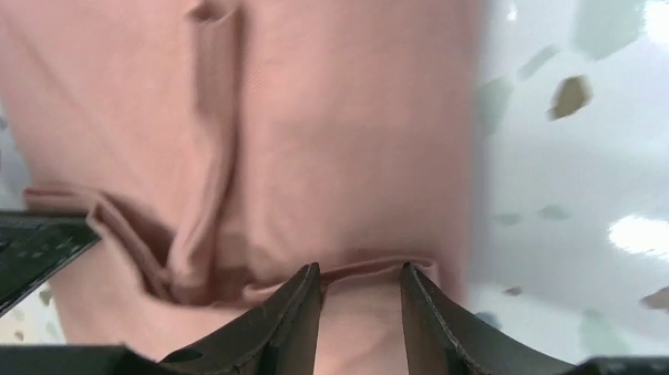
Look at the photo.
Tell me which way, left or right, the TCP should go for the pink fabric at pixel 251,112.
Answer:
left
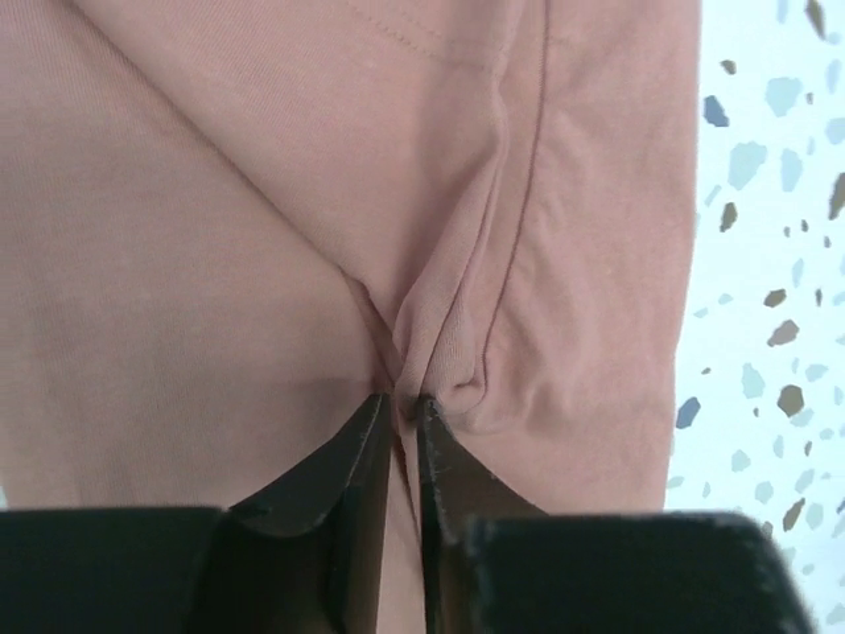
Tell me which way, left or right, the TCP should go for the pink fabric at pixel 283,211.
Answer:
left
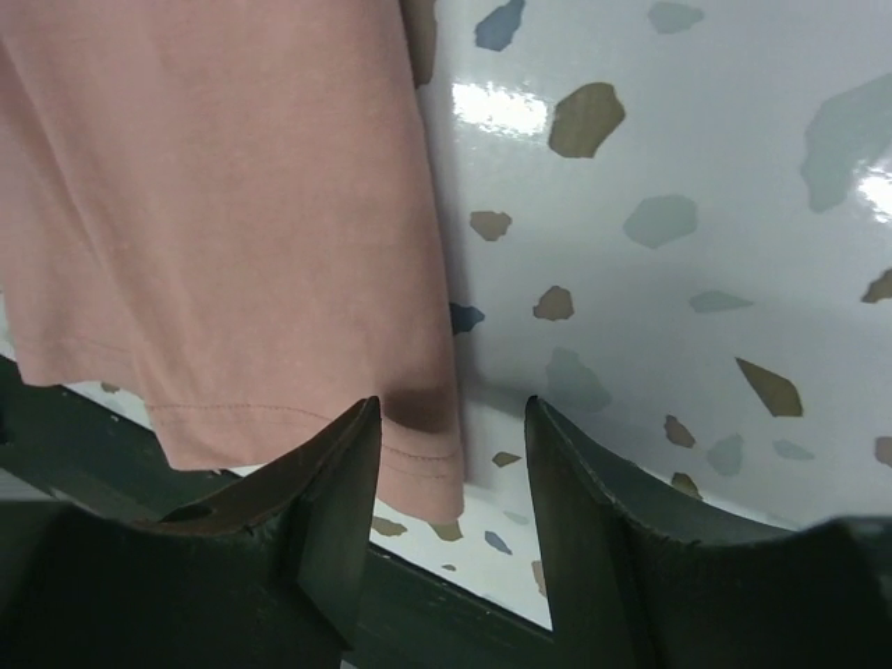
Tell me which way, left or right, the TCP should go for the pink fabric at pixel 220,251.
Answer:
left
